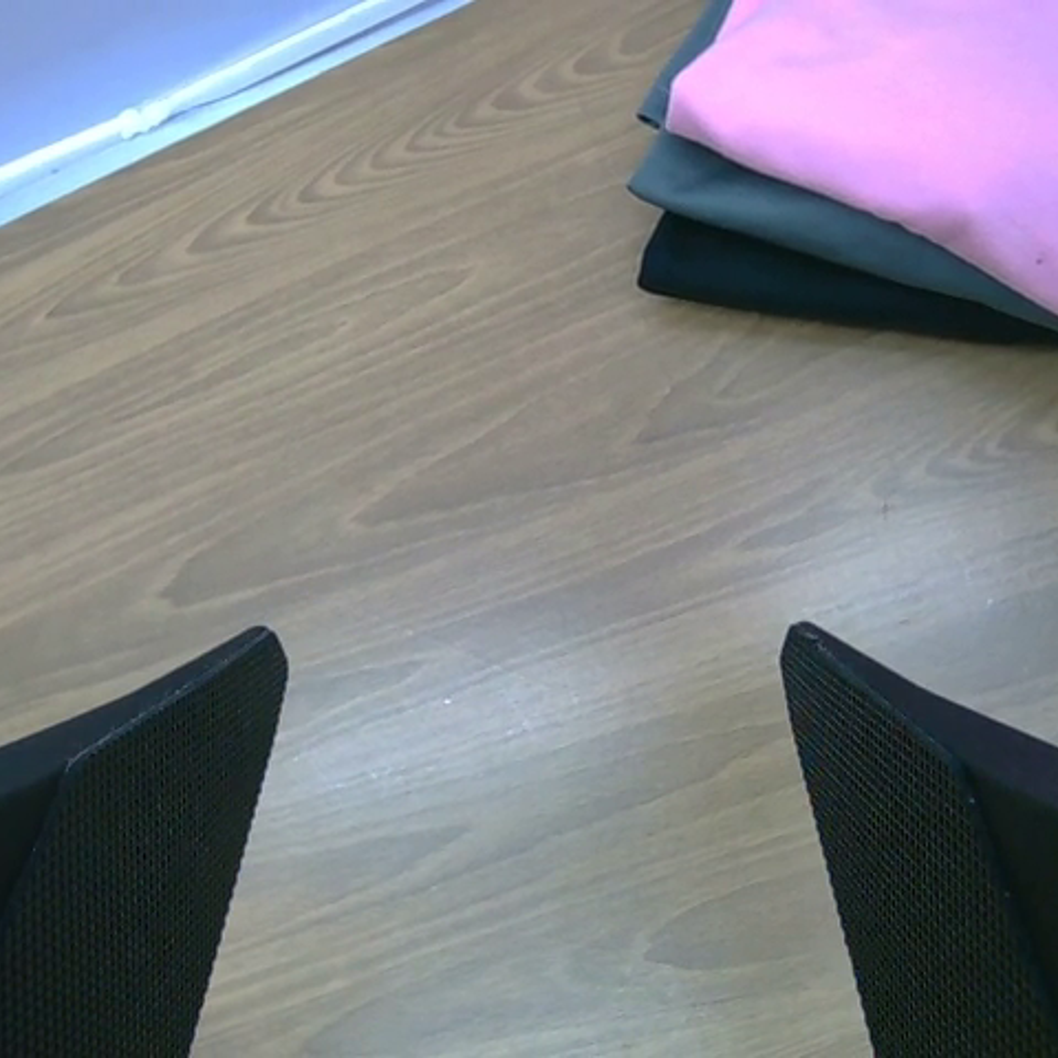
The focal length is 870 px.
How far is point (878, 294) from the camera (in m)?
0.328
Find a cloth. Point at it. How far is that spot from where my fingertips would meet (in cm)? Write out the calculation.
Where the fingertips would meet: pixel (526, 648), depth ≈ 14.9 cm
Cloth: pixel (695, 263), depth ≈ 34.4 cm
Forward = object depth - fingertip depth = 34.4 - 14.9 = 19.5 cm
Right of the fingertips ≈ 5.9 cm
Down from the fingertips ≈ -12.7 cm
Total distance = √(forward² + right² + down²) = √(19.5² + 5.9² + (-12.7)²) = 24.0 cm
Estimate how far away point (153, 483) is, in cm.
42.9
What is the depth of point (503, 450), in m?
0.387
